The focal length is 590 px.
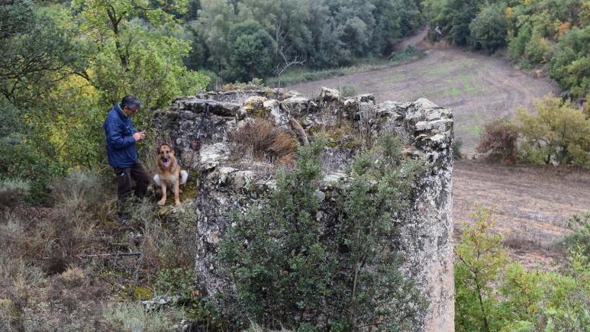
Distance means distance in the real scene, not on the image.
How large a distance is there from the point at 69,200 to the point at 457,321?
5893mm

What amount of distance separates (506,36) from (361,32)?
16.4 meters

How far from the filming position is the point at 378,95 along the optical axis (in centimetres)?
4759

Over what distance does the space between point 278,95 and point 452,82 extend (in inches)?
1798

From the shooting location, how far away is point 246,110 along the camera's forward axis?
29.0 ft

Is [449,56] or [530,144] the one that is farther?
[449,56]

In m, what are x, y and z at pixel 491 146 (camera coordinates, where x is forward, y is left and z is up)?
(30.77, -10.20, 0.99)

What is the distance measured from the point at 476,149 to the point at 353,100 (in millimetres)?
24260

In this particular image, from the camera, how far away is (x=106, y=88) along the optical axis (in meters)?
10.6

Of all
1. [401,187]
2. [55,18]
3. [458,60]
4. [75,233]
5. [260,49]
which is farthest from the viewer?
[458,60]

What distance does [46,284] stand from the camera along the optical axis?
22.8ft

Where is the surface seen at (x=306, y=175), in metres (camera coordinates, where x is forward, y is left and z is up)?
(5.50, -0.11, -0.09)

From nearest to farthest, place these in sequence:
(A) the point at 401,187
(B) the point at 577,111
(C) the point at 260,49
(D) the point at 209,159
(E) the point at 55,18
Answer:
1. (A) the point at 401,187
2. (D) the point at 209,159
3. (E) the point at 55,18
4. (B) the point at 577,111
5. (C) the point at 260,49

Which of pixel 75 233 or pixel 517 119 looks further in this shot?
pixel 517 119

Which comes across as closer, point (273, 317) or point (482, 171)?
point (273, 317)

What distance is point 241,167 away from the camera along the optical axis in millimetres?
6440

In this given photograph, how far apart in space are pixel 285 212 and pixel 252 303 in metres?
0.93

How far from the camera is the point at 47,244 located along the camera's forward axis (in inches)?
303

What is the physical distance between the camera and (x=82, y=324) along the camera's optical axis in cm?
602

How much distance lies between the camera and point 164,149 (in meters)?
8.58

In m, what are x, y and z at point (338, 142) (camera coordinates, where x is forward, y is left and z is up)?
(8.58, -0.63, 0.34)

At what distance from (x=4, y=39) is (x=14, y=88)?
103cm

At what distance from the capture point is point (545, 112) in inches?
1112
